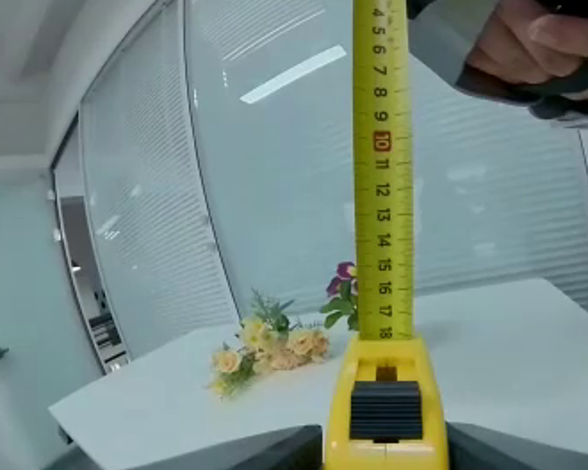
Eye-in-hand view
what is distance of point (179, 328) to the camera Roughly 46.1 in.
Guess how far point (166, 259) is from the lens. Roughly 45.5 in.
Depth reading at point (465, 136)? Roughly 21.1 in.
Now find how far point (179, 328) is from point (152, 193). Roughly 23.0 in.
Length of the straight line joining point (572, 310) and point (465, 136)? Roughly 17.6 in.
